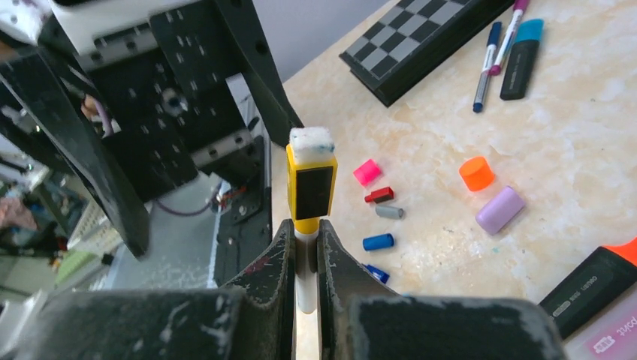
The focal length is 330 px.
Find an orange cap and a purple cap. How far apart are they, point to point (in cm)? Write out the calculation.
Orange cap: at (478, 176), depth: about 30.4 cm
Purple cap: at (505, 205), depth: about 27.8 cm
Offset in the image plane: about 2.8 cm
Depth offset = 30.4 - 27.8 = 2.6 cm
Distance = sqrt(offset in the image plane^2 + depth offset^2) = sqrt(2.8^2 + 2.6^2) = 3.8 cm
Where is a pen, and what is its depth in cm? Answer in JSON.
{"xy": [496, 29], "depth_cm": 40.6}
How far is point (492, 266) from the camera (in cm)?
27.6
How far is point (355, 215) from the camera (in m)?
0.402
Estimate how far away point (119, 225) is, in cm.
13.9
